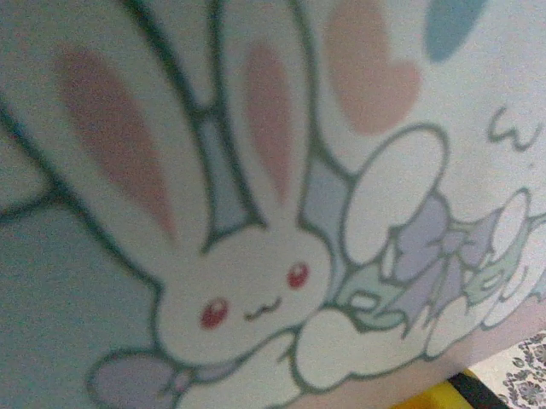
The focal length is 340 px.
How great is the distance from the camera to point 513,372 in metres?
0.491
